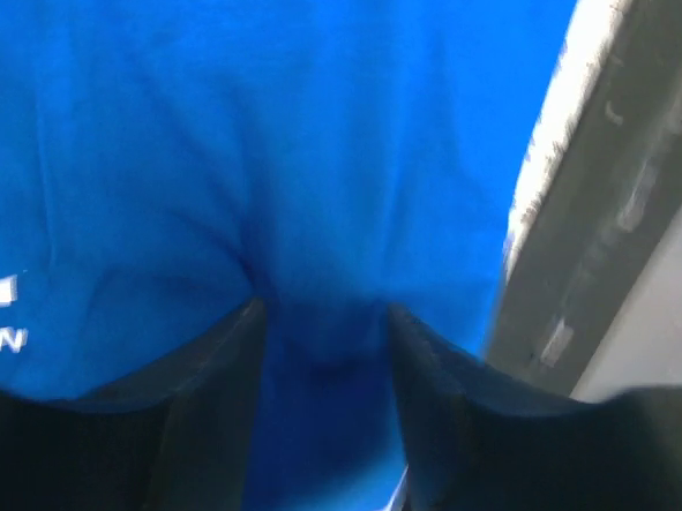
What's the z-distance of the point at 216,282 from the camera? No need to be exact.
155 millimeters.
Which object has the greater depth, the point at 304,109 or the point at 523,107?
The point at 523,107.
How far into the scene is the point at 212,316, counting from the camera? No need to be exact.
154 millimeters.
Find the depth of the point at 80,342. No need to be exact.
145 millimeters.
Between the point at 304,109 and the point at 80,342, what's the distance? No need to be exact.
105 millimeters.
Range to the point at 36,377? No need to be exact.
143 millimeters.
